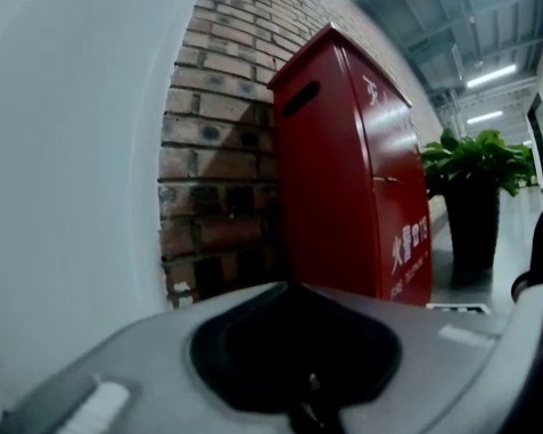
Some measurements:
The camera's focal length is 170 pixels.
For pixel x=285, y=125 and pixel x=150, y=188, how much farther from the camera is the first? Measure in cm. 6.4
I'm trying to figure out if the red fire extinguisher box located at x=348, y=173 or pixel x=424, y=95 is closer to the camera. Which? red fire extinguisher box located at x=348, y=173
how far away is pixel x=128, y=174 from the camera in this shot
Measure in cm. 21.4
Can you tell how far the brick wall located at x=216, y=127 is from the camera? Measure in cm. 28.4
